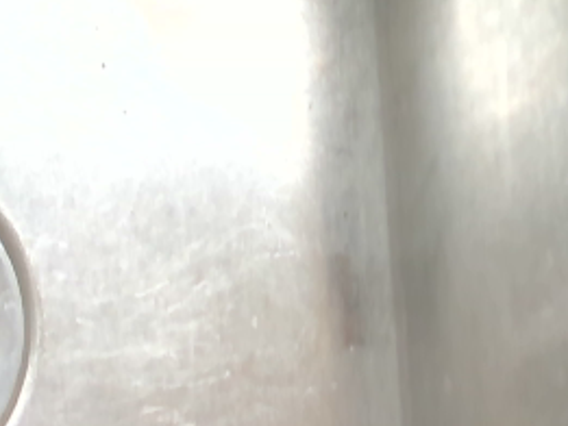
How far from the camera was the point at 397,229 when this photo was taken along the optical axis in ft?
1.288

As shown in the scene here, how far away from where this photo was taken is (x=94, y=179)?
40.8 centimetres

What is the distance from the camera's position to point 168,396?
1.313 feet

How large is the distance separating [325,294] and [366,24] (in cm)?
8.3

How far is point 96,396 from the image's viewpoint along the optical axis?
1.306ft

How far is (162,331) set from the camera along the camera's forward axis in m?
0.403

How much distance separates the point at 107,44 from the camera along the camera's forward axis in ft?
1.360

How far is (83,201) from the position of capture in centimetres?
40.7

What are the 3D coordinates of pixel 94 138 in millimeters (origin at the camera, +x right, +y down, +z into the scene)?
(-59, -24, 410)

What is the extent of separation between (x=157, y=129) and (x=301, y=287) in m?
0.067

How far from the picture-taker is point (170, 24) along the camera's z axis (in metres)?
0.417

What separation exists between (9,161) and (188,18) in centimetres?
7.2

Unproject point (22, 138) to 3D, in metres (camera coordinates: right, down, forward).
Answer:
(-0.081, -0.024, 0.408)

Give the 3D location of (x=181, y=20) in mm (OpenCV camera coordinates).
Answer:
(-32, -60, 417)

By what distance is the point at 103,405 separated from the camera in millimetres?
398

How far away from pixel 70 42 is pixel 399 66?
4.06 inches

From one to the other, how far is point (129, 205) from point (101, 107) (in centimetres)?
3.2

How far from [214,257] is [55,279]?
0.163ft
